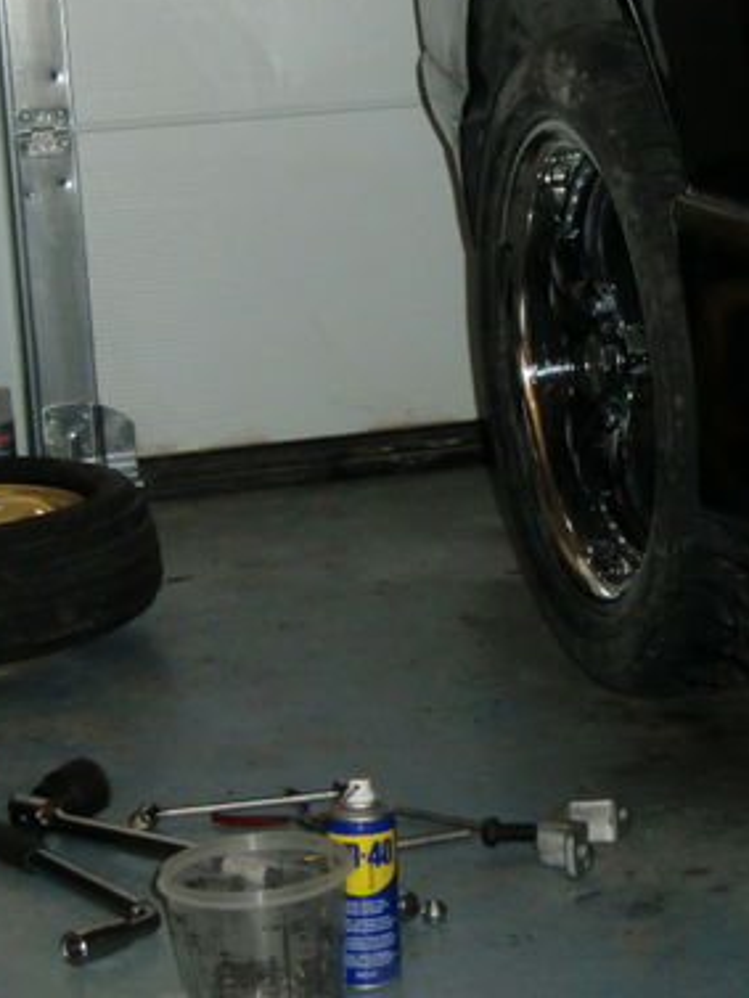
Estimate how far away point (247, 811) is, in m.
2.404
